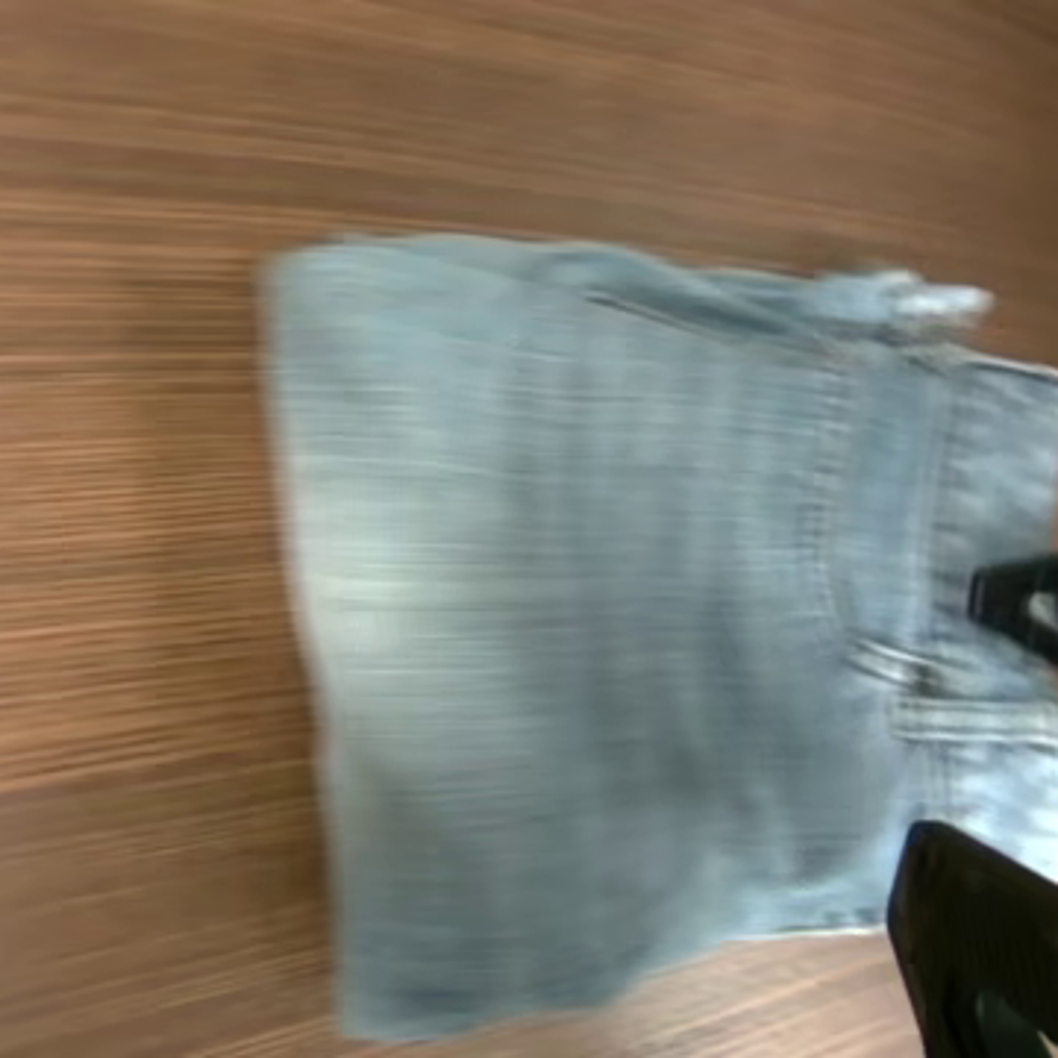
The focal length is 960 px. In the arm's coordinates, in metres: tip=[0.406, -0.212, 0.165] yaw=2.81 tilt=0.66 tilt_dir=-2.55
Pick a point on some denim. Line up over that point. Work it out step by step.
Denim: at (662, 480)
Where the gripper would land: (155, 691)
Offset right in the image: about 0.149 m
Offset up in the image: about 0.062 m
Image right, in the arm's axes = (cos(yaw), sin(yaw)) = (cos(2.81), sin(2.81)) = (-0.946, 0.326)
Image up, in the arm's axes = (-sin(yaw), cos(yaw)) = (-0.326, -0.946)
Move = offset right * image right + offset up * image up = 0.149 * (-0.946, 0.326) + 0.062 * (-0.326, -0.946) = (-0.161, -0.010) m
Goal = tip + move = (0.406, -0.212) + (-0.161, -0.010) = (0.245, -0.222) m
Length of the move = sqrt((-0.161)^2 + (-0.010)^2) = 0.161 m
Lined up before moving (within 0.02 m)? 0.161 >= 0.02, so no
